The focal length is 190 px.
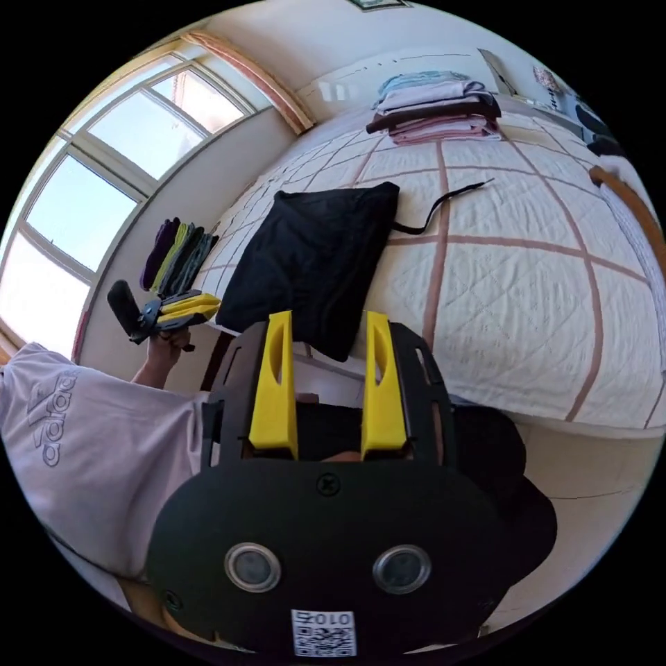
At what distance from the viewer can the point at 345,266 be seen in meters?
0.24

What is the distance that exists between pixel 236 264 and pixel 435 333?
510 mm

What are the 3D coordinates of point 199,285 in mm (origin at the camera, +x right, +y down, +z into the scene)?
(-530, -220, 650)

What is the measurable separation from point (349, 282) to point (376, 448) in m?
0.20

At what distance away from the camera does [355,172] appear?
1.176 feet

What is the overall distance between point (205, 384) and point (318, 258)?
60.69 inches

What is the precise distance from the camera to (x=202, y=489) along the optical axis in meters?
0.04

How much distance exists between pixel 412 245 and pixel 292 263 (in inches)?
7.50

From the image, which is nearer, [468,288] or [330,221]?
[468,288]

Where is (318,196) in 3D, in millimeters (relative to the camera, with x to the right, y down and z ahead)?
(-31, -302, 342)

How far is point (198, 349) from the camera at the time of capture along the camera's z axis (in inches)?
50.42

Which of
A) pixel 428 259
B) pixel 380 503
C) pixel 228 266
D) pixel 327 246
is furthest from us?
pixel 228 266

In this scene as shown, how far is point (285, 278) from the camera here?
0.988 feet

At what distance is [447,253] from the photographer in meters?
0.18

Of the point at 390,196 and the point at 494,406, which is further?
the point at 390,196

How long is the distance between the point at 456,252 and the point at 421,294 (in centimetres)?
6.6

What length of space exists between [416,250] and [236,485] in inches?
9.98

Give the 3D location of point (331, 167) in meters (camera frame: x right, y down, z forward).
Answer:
(-0.002, -0.519, 0.447)

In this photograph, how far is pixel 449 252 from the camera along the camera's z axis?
180 millimetres

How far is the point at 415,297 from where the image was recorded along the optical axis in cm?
19.3

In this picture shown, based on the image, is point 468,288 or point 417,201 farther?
point 417,201

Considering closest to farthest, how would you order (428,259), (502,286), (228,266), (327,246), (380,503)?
(380,503)
(502,286)
(428,259)
(327,246)
(228,266)

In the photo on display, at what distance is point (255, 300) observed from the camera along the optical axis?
1.082 ft
